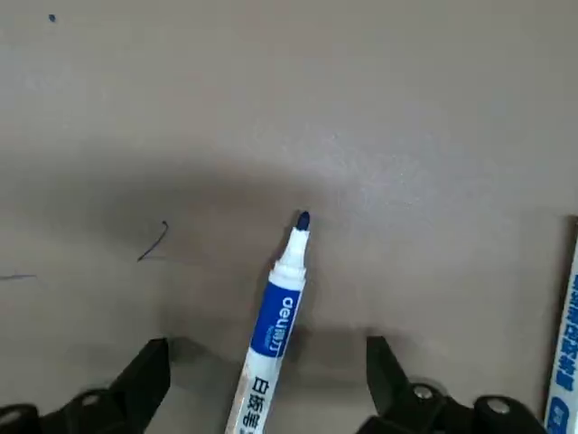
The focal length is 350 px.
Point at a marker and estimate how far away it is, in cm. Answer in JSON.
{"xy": [275, 325], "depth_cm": 13.5}
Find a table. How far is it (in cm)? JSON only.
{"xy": [406, 108], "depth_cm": 14.3}
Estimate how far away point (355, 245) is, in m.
0.146
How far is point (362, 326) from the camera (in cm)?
14.9
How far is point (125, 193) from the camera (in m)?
0.143
